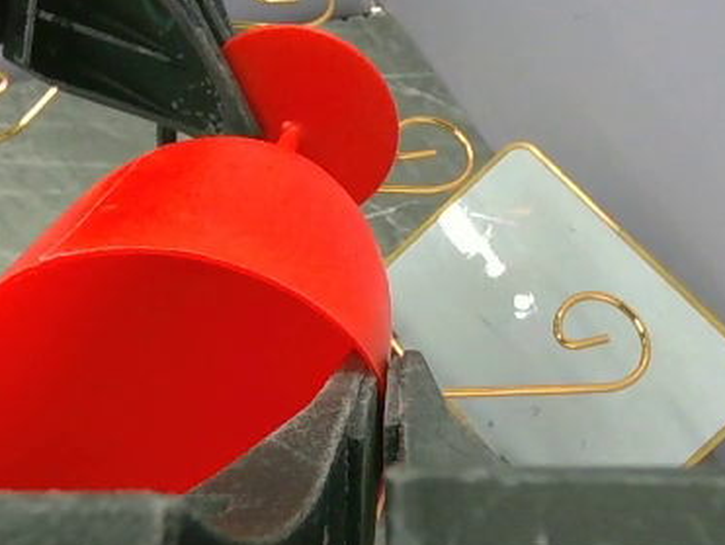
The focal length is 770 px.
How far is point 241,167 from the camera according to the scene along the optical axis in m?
0.159

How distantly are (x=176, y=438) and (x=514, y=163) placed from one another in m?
0.563

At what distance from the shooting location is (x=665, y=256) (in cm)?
66.8

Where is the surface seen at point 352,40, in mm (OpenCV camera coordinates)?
(-11, -279, 925)

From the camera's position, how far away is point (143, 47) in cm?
26.1

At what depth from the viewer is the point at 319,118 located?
272 mm

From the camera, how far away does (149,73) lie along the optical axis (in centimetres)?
26.7

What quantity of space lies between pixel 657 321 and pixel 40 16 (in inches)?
20.01

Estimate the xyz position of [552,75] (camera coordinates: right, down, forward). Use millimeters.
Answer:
(183, -191, 730)

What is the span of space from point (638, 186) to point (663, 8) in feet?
0.516

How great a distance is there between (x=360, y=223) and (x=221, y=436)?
0.054m

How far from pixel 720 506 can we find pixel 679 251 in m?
0.670

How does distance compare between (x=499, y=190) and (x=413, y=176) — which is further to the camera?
(x=413, y=176)

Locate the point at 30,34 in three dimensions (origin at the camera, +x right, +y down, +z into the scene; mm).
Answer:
(-109, -78, 259)

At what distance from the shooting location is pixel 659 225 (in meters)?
0.661

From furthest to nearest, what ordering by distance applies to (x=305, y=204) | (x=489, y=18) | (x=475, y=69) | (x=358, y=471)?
1. (x=475, y=69)
2. (x=489, y=18)
3. (x=305, y=204)
4. (x=358, y=471)

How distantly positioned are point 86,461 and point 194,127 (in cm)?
15.2

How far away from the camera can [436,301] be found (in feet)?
2.192

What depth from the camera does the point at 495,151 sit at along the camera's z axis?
85.6cm

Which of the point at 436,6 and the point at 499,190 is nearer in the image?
the point at 499,190

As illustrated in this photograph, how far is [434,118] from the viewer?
0.866 meters

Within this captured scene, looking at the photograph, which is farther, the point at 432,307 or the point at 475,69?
the point at 475,69

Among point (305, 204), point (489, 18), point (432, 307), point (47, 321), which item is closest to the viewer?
point (47, 321)
